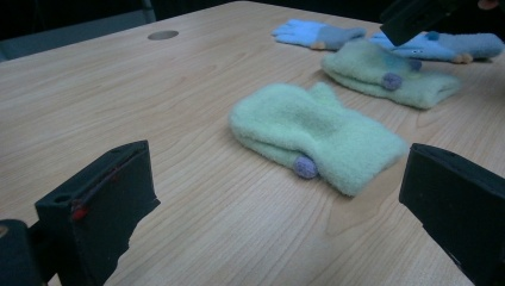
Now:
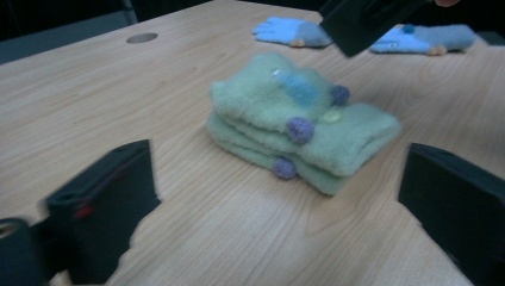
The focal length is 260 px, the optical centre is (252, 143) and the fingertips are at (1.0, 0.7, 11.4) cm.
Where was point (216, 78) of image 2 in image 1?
[235, 76]
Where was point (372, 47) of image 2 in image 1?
[394, 52]
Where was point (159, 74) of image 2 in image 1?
[179, 70]
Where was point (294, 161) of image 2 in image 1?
[315, 161]
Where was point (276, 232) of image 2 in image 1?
[296, 231]
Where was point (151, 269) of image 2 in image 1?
[162, 266]
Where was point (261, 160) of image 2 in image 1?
[282, 158]
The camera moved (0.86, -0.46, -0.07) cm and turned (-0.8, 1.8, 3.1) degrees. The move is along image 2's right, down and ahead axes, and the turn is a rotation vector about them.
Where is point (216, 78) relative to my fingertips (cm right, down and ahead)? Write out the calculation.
In image 1: (235, 76)
Lens distortion: small
Without the rotation = (235, 76) rotated by (0.8, -1.8, -3.1) degrees = (223, 73)
Disparity in x = 223 - 216 = 7 px, too small to triangulate
Depth by eye ≈ 28.7 cm
Right of the camera = (x - centre x) × depth / focal length = (216 - 252) × 28.7 / 260 = -4.0 cm
Down from the camera = (y - centre y) × depth / focal length = (78 - 143) × 28.7 / 260 = -7.2 cm
Offset = (right, down, depth) - fingertips = (-4.0, -7.2, 28.7) - (1.0, 0.7, 11.4) = (-5.0, -7.9, 17.3) cm
If I closed now, would that point be between the fingertips? no
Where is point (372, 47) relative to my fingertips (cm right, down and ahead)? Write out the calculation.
In image 1: (394, 52)
Lens distortion: small
Without the rotation = (394, 52) rotated by (0.8, -1.8, -3.1) degrees = (379, 42)
Disparity in x = 379 - 372 = 7 px, too small to triangulate
Depth by eye ≈ 30.6 cm
Right of the camera = (x - centre x) × depth / focal length = (372 - 252) × 30.6 / 260 = 14.1 cm
Down from the camera = (y - centre y) × depth / focal length = (47 - 143) × 30.6 / 260 = -11.3 cm
Offset = (right, down, depth) - fingertips = (14.1, -11.3, 30.6) - (1.0, 0.7, 11.4) = (13.1, -12.0, 19.2) cm
If I closed now, would that point be between the fingertips? no
